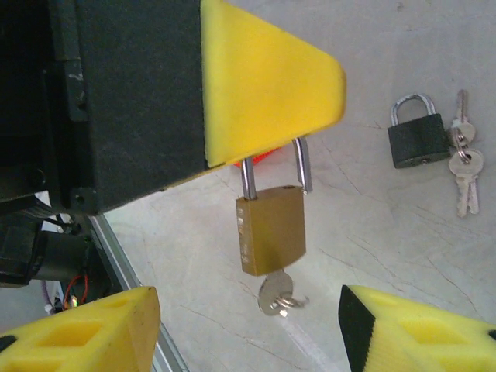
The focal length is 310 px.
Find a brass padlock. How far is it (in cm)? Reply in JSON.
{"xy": [271, 229], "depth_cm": 9.3}
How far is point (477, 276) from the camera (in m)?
0.162
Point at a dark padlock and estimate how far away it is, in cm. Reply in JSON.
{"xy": [418, 139], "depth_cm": 19.0}
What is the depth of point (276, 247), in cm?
9.4
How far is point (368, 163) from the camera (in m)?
0.218
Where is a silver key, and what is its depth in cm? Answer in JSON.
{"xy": [277, 294], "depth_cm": 9.9}
